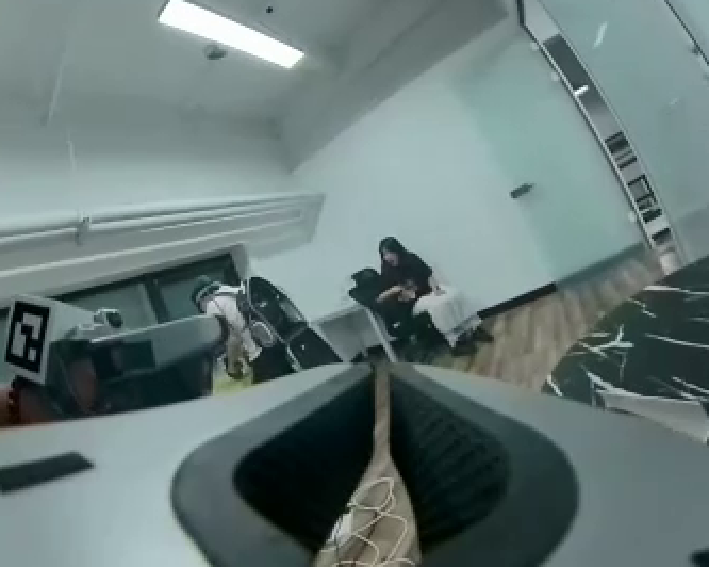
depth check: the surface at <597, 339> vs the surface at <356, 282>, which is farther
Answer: the surface at <356, 282>
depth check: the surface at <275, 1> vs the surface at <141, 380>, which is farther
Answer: the surface at <275, 1>
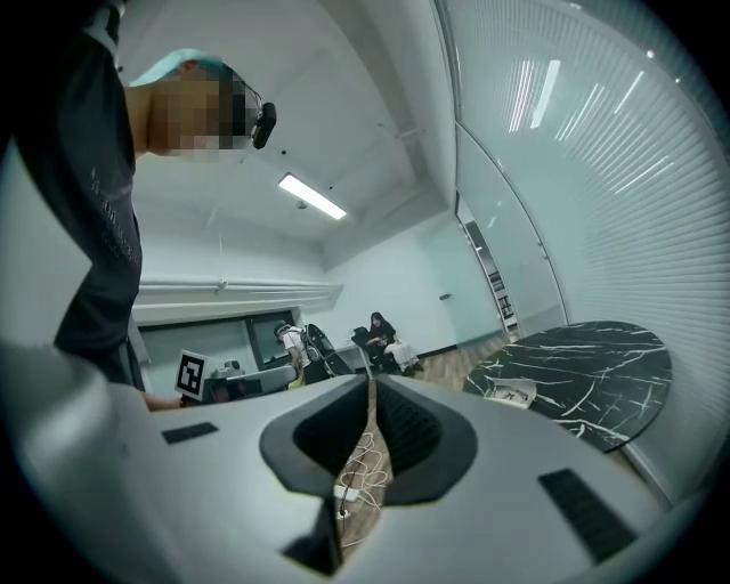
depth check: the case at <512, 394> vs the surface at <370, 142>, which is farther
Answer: the surface at <370, 142>
